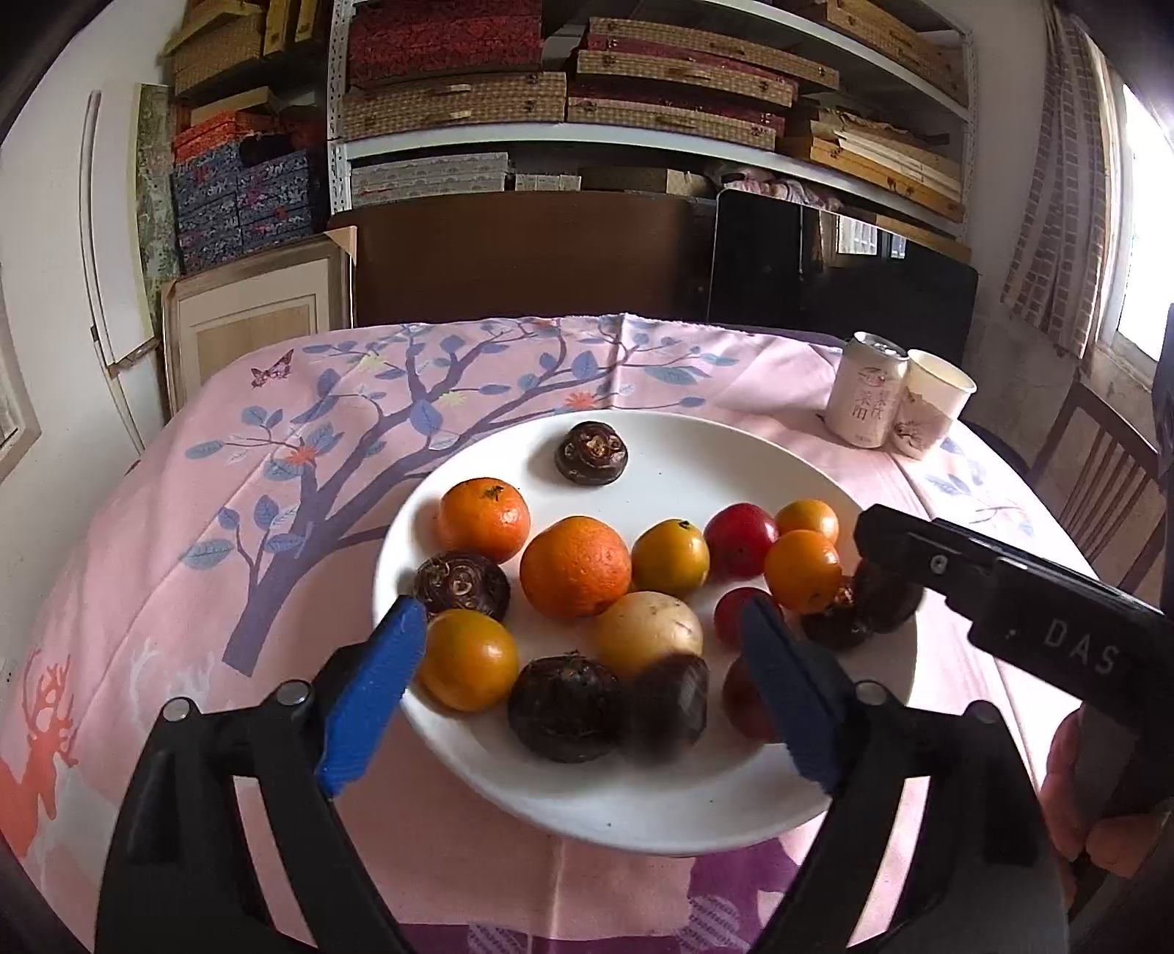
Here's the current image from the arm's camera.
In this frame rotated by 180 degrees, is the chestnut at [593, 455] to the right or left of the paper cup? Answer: Right.
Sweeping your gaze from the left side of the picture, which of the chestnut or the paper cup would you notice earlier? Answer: The chestnut.
